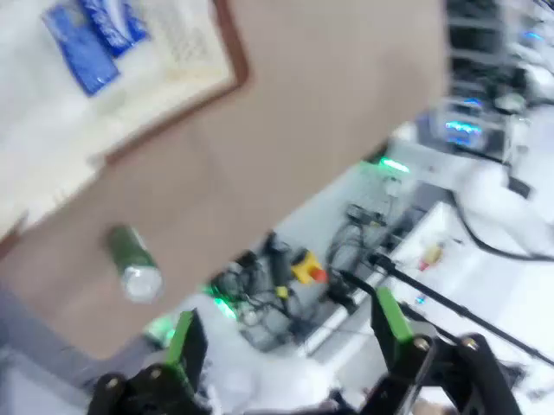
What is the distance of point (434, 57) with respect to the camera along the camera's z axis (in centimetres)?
76.5

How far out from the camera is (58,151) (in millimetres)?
339

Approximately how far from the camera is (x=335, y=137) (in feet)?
2.129

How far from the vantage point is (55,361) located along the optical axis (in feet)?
4.292

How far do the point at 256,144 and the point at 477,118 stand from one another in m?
2.754

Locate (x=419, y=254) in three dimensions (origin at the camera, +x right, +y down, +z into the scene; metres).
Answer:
(0.615, 0.182, 1.259)

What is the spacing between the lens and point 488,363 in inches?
3.09

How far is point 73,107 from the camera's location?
0.331m

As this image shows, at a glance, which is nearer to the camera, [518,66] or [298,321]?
[298,321]

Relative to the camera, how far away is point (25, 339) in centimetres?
115.2

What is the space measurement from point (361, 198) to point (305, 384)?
0.683m

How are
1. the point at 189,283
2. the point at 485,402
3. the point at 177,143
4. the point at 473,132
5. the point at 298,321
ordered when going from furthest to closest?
1. the point at 473,132
2. the point at 298,321
3. the point at 189,283
4. the point at 177,143
5. the point at 485,402

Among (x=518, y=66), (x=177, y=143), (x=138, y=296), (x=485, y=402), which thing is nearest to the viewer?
(x=485, y=402)

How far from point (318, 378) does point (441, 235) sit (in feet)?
3.518

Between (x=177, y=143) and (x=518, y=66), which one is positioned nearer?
(x=177, y=143)

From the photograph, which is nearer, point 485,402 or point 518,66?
point 485,402

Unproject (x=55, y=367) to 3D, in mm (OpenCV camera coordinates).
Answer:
(-1267, 889, 1317)

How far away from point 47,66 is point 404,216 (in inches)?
51.95

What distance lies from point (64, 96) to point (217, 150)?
0.255 metres

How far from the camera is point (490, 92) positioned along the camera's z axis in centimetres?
201.8

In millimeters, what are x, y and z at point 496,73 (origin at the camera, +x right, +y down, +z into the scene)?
(1772, -1130, 1921)

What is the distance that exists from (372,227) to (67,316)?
1007 millimetres

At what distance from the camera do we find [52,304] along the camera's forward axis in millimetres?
400
